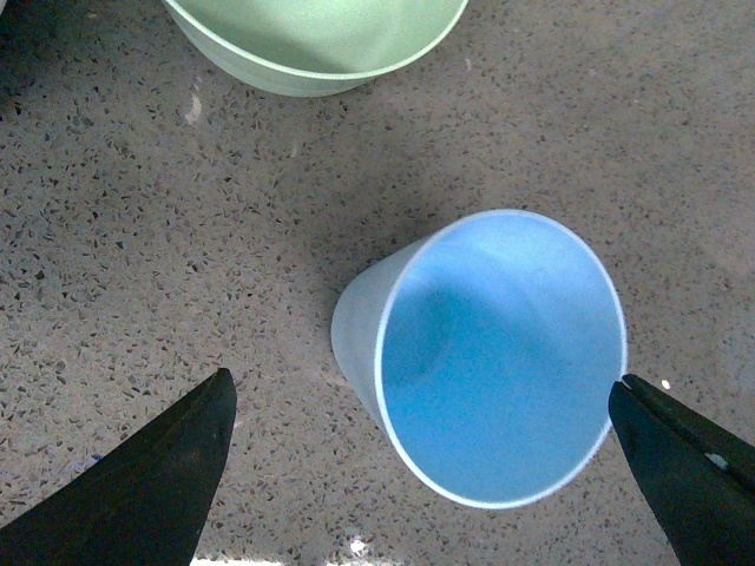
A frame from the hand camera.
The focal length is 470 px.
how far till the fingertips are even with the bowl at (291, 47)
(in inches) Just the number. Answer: 5.1
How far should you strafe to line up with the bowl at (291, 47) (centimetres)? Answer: left by 4.2
